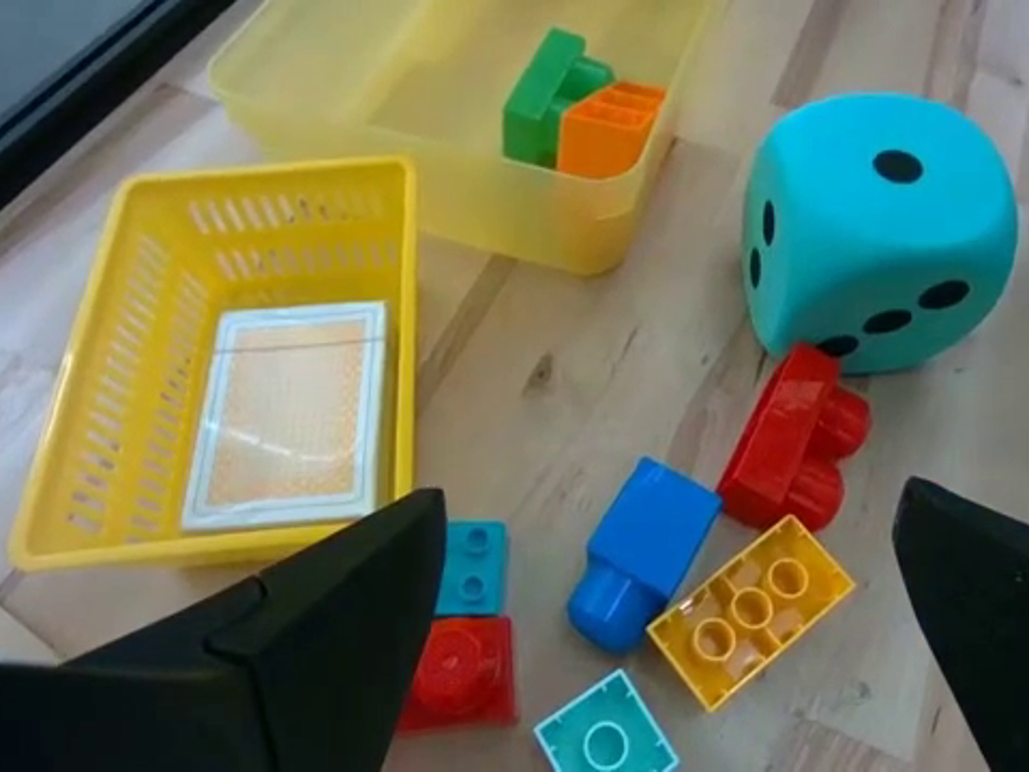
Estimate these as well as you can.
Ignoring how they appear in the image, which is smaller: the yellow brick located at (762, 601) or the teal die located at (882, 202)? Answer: yellow brick
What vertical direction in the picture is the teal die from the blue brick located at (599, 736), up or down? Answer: up
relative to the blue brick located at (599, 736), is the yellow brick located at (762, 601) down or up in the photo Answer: up
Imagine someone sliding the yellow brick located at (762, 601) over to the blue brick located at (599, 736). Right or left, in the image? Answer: left
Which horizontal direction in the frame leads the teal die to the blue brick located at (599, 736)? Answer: left
